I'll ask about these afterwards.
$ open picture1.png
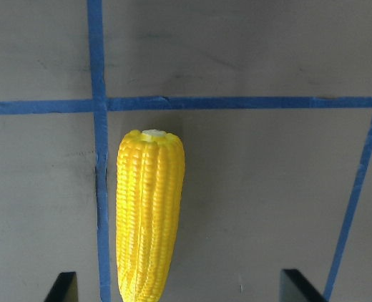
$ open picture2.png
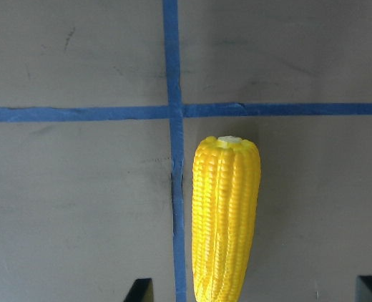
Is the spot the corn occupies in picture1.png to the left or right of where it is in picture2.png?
Left

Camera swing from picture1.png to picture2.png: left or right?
Left

